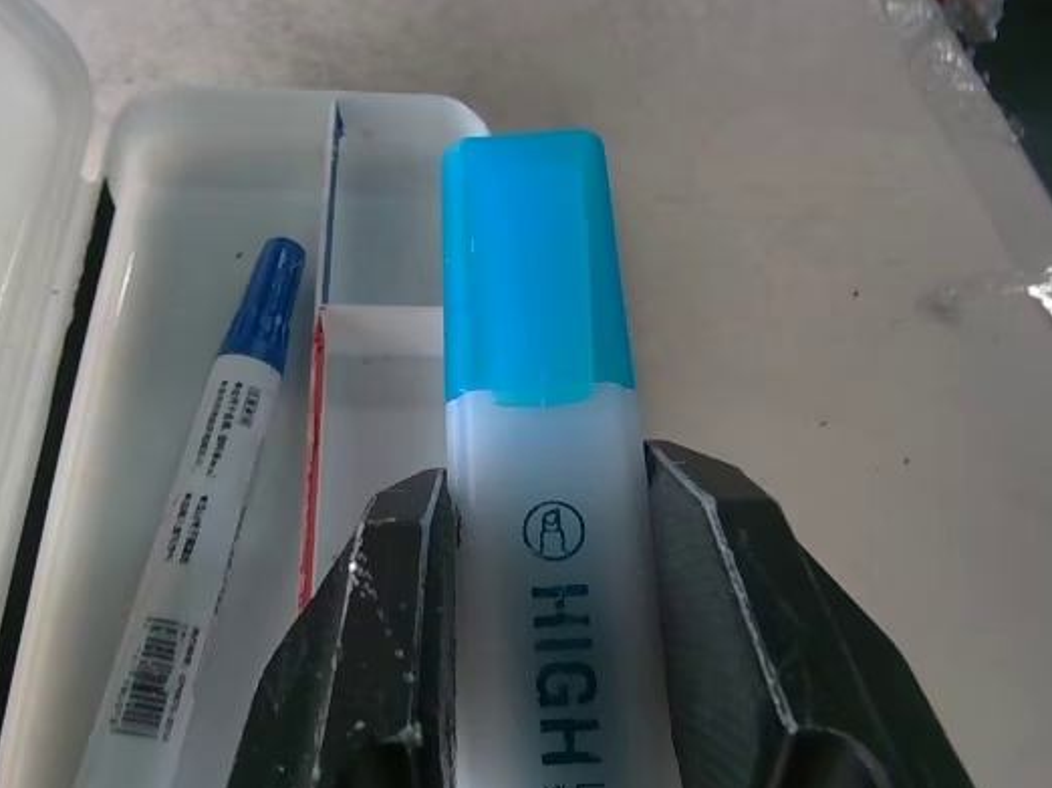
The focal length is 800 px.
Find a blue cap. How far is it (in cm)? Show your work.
Location: (537, 323)
Edge pixels: (447, 275), (618, 265)
Apparent span = √((618 - 447)² + (275 - 265)²) = 171 px
True span ≈ 2.2 cm
Depth = focal length · true span / apparent span = 800 · 2.2 / 171 = 10.3 cm
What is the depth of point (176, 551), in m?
0.133
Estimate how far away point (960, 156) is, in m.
0.210
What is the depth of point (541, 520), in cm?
9.5
